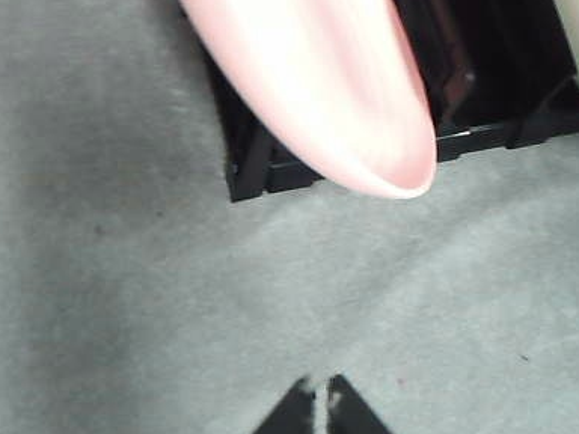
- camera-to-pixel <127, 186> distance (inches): 13.0
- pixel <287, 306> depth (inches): 12.8
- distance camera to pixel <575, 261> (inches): 14.4
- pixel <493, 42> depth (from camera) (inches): 14.7
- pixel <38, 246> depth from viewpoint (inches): 12.3
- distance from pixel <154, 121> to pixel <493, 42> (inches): 7.4
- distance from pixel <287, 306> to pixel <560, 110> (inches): 7.0
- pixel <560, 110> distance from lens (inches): 14.0
